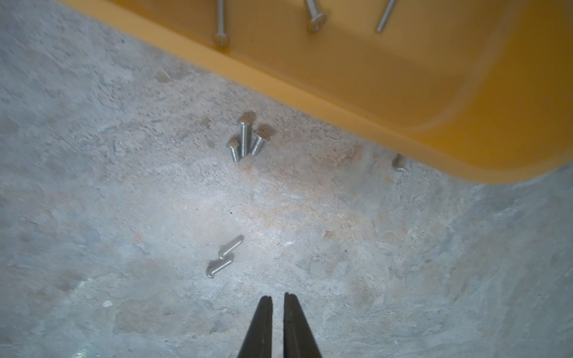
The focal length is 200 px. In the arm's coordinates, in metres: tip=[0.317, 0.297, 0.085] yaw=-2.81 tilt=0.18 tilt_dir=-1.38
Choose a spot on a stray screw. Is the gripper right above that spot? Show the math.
Stray screw: pixel (233, 144)
Where the gripper would land: (277, 230)
Gap right in the image: about -0.028 m
Gap up in the image: about 0.065 m
Image right, in the arm's axes = (cos(yaw), sin(yaw)) = (cos(-2.81), sin(-2.81)) = (-0.946, -0.326)
Image up, in the arm's axes = (-sin(yaw), cos(yaw)) = (0.326, -0.946)
Move = gap right * image right + gap up * image up = -0.028 * (-0.946, -0.326) + 0.065 * (0.326, -0.946) = (0.048, -0.052) m
Target = tip + move = (0.317, 0.297) + (0.048, -0.052) = (0.365, 0.245) m
Distance to move = sqrt(0.048^2 + (-0.052)^2) = 0.071 m
Lined up (within 0.02 m)? 0.071 >= 0.02, so no
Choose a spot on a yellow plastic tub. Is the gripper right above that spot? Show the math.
Yellow plastic tub: pixel (454, 87)
Where the gripper would land: (277, 230)
Gap right in the image: about 0.116 m
Gap up in the image: about 0.098 m
Image right, in the arm's axes = (cos(yaw), sin(yaw)) = (cos(-2.81), sin(-2.81)) = (-0.946, -0.326)
Image up, in the arm's axes = (-sin(yaw), cos(yaw)) = (0.326, -0.946)
Move = gap right * image right + gap up * image up = 0.116 * (-0.946, -0.326) + 0.098 * (0.326, -0.946) = (-0.078, -0.131) m
Target = tip + move = (0.317, 0.297) + (-0.078, -0.131) = (0.239, 0.166) m
Distance to move = sqrt((-0.078)^2 + (-0.131)^2) = 0.152 m
Lined up (within 0.02 m)? 0.152 >= 0.02, so no
